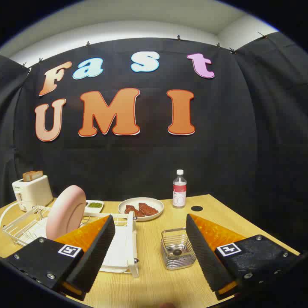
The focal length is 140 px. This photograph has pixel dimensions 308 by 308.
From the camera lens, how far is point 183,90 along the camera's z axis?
70.4 cm

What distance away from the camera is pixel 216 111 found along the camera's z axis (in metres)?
0.72

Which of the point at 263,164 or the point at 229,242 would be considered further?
the point at 263,164

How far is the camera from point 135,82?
689 mm

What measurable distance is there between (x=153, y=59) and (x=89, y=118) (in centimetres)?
58.0

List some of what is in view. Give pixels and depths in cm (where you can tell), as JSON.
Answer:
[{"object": "pink plate", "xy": [66, 211]}, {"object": "white wire dish rack", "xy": [25, 224]}, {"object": "white toaster", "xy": [32, 193], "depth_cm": 40.1}, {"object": "water bottle", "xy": [179, 188]}, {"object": "small wire basket", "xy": [178, 254]}]

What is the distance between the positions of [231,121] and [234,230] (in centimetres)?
66.4

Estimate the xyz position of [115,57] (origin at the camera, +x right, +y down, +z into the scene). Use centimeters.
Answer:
(-23.7, -72.2, 67.2)

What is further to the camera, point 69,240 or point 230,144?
point 230,144

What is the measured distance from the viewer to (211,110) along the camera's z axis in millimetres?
716

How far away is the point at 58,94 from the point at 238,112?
3.720ft

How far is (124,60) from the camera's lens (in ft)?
2.22

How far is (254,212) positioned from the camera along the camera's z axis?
2.242 feet

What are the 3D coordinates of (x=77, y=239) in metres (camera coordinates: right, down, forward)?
(-0.062, 0.079, 0.079)

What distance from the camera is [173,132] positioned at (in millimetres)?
713

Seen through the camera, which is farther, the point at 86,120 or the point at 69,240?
the point at 86,120

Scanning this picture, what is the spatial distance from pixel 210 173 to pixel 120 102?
2.190ft

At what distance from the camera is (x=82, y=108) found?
683 millimetres
